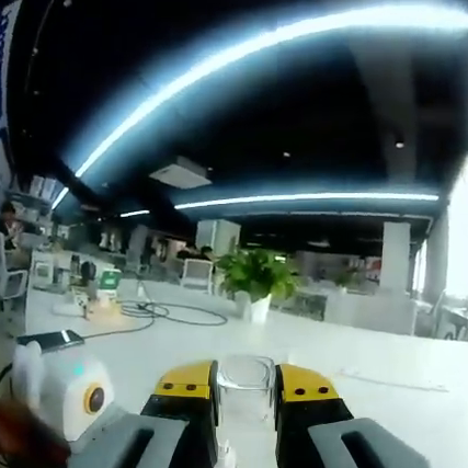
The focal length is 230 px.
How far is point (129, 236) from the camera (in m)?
4.734
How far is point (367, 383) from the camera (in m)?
0.424
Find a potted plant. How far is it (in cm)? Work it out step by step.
Pixel: (255, 277)
Opposite edges: (234, 294), (285, 263)
Apparent size = √((285 - 234)² + (294 - 263)²) = 60 px
Actual size ≈ 24.9 cm
Distance from the camera = focal length · actual size / apparent size = 230 · 24.9 / 60 = 95.5 cm
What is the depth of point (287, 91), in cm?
191.1
